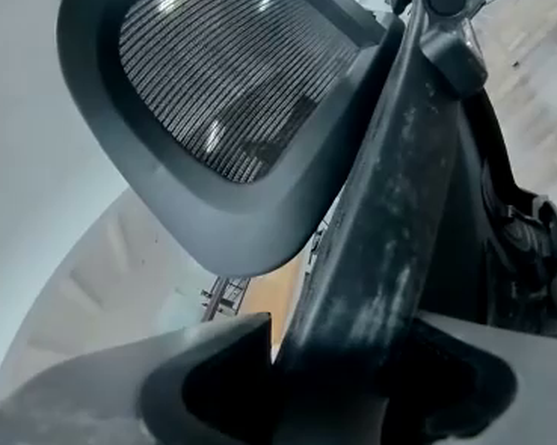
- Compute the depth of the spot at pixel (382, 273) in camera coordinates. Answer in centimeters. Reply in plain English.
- 8.8 centimetres.
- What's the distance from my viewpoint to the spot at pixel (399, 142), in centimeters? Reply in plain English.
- Roughly 9.0 centimetres.
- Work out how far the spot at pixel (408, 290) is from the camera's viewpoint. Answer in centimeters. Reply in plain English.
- 8.7 centimetres from the camera.
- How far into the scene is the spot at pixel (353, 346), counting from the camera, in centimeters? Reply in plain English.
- Depth: 8.6 centimetres.
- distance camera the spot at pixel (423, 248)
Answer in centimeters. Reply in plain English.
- It's roughly 8.8 centimetres from the lens.
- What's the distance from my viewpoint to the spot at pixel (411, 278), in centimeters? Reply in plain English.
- It's about 8.7 centimetres away.
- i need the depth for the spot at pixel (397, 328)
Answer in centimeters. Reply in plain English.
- The spot at pixel (397, 328) sits about 8.6 centimetres away.
